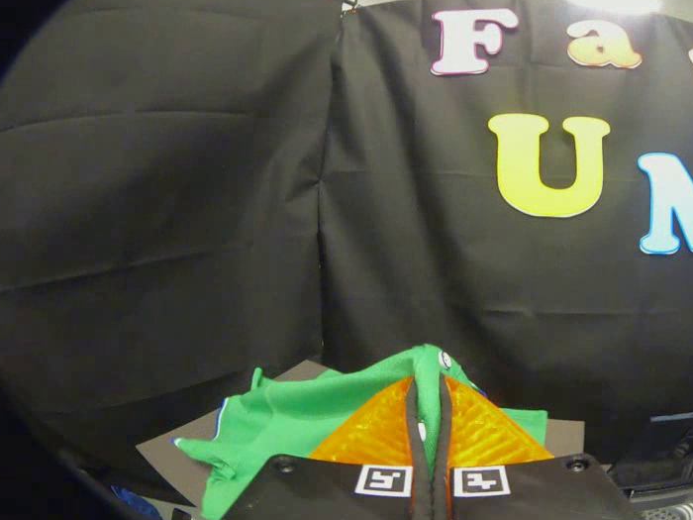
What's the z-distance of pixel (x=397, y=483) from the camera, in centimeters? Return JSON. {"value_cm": 6.1}
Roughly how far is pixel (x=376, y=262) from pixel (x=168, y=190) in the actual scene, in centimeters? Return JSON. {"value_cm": 58.6}
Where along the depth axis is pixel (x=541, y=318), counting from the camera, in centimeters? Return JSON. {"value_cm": 71.4}
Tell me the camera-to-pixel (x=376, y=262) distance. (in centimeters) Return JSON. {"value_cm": 89.6}
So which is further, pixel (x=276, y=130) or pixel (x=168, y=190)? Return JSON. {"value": "pixel (x=276, y=130)"}
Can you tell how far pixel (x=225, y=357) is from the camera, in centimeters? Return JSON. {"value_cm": 78.1}
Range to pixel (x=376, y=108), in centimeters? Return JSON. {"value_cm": 82.2}
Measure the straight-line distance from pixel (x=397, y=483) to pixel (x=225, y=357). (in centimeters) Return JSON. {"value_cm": 82.7}
